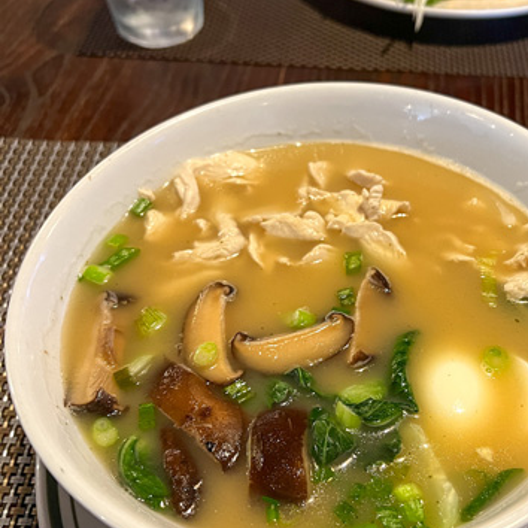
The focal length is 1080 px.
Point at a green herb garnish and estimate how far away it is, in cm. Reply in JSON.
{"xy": [401, 372], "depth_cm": 43.1}
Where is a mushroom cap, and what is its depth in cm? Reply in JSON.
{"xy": [294, 346], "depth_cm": 43.7}
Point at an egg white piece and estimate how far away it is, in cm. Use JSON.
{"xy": [479, 400], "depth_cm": 42.5}
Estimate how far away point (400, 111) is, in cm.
49.6
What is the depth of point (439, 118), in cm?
49.2
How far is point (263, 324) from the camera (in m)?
0.45
